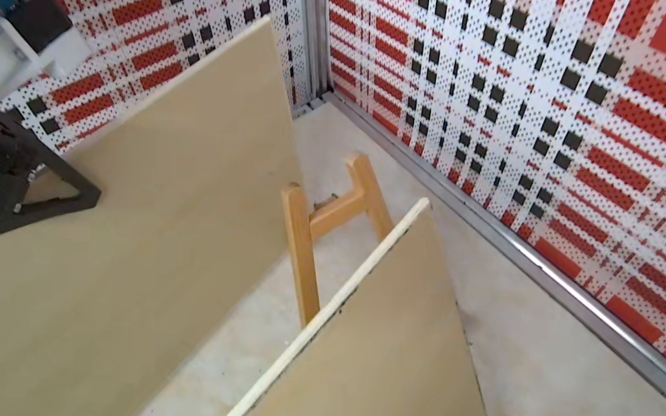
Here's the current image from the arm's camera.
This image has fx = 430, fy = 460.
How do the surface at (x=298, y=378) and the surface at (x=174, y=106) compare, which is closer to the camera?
the surface at (x=298, y=378)
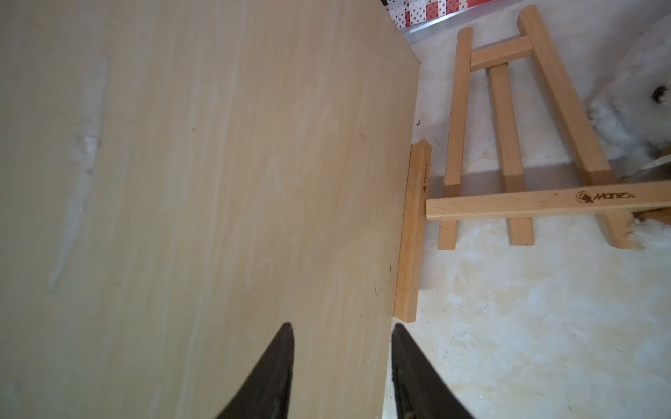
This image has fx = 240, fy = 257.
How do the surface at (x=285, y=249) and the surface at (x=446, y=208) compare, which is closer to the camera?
the surface at (x=285, y=249)
